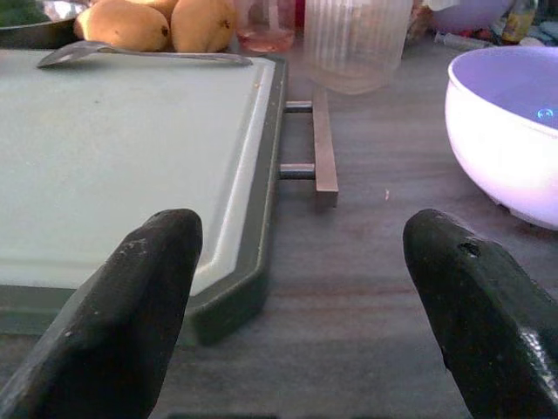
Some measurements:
Q1. How far back from the lens is the surface at 144,195?
A1. around 16.3 cm

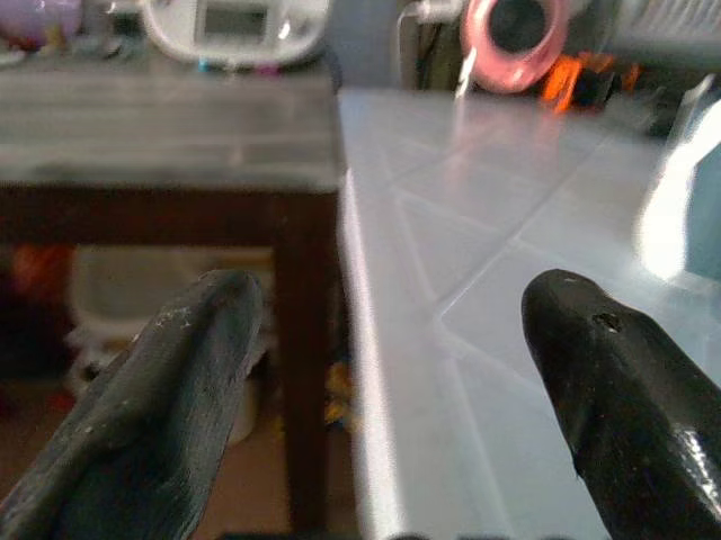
Q2. How far back from the lens is the surface at 523,515?
A2. around 13.5 cm

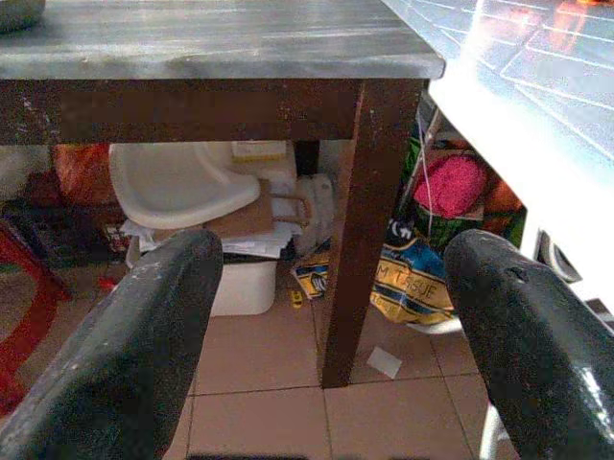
Q3. How far back from the lens is the surface at 83,182?
A3. around 91.9 cm

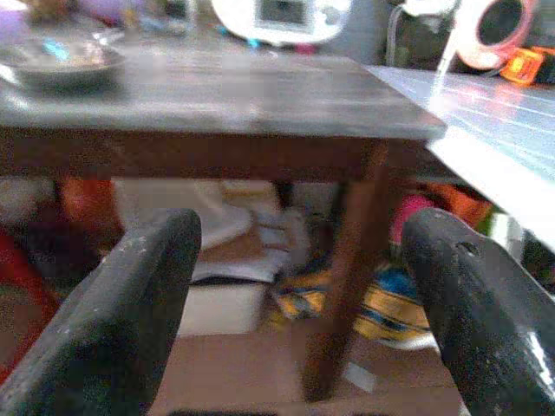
Q4. How far back from the lens is the surface at 163,340?
A4. around 7.4 cm

